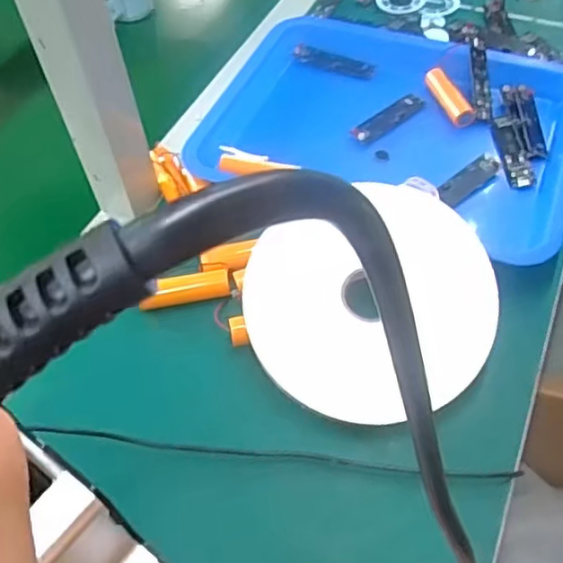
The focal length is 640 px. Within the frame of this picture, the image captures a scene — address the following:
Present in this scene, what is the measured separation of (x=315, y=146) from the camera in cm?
60.2

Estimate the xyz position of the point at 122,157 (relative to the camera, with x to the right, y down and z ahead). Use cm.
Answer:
(-12.5, -9.8, 51.0)

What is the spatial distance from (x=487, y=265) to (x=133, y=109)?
29.3 centimetres

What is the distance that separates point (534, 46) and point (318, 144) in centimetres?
27.8

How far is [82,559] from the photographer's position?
327 mm

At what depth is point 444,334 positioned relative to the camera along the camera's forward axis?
45.8 cm

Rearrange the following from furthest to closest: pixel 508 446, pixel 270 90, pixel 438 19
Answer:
pixel 438 19 → pixel 270 90 → pixel 508 446

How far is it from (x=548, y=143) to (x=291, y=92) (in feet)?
0.834

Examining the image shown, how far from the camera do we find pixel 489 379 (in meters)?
0.446

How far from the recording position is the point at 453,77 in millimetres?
628

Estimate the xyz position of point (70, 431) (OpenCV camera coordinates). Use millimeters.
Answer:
(-136, 97, 428)

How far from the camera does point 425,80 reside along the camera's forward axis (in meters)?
0.645

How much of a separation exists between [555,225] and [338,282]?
182mm

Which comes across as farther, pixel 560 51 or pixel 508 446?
pixel 560 51

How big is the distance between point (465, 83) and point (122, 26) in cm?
42.0

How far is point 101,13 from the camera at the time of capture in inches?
16.76

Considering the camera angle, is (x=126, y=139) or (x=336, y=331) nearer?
(x=336, y=331)

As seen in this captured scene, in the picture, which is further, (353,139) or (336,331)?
(353,139)

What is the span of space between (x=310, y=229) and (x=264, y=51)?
288 millimetres

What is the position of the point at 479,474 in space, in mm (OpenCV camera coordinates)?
(131, 127, 424)

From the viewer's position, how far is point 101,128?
481 millimetres

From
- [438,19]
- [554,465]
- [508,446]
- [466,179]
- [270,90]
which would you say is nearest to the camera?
[508,446]

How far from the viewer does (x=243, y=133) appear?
604mm
